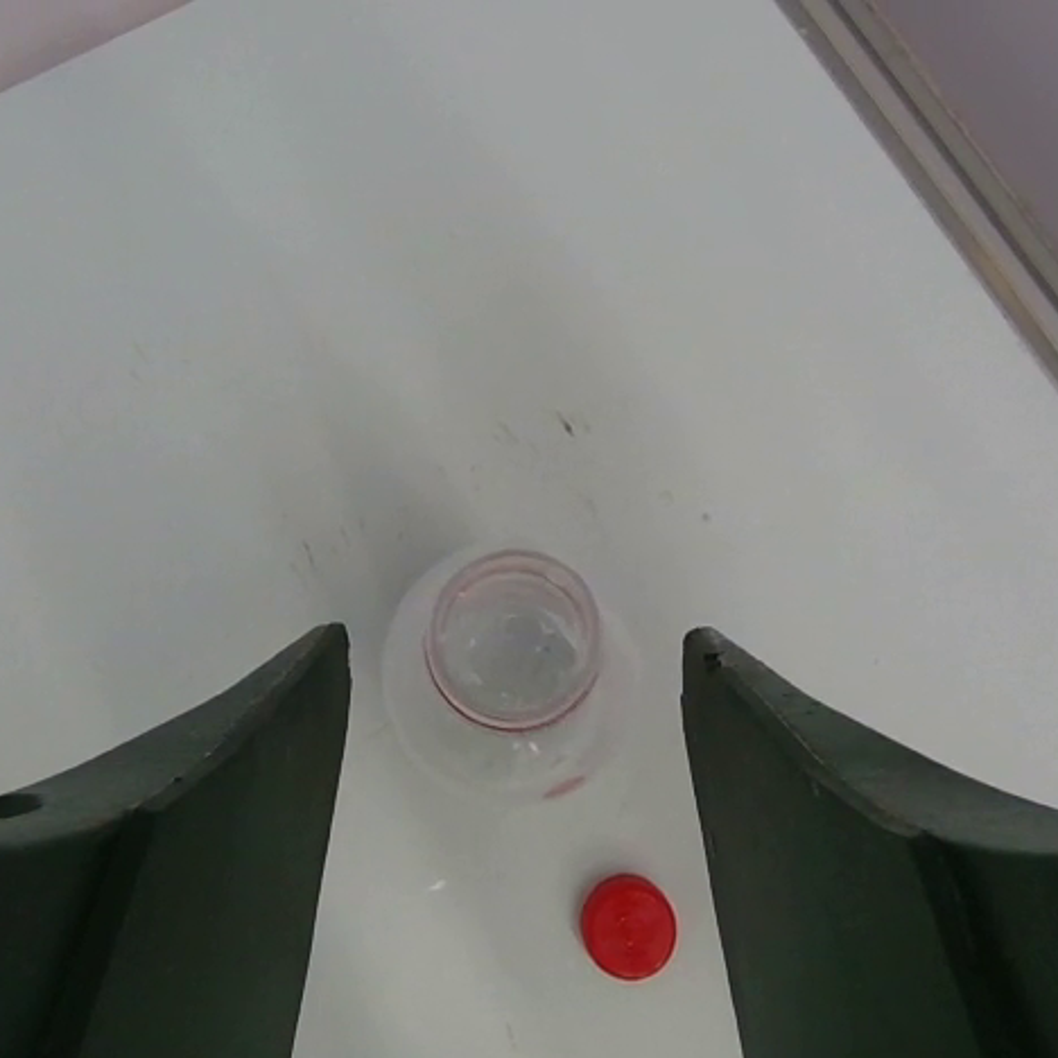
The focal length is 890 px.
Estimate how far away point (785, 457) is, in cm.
33.0
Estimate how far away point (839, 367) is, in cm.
33.8
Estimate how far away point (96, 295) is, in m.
0.335
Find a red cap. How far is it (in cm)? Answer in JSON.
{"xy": [629, 921], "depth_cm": 28.9}
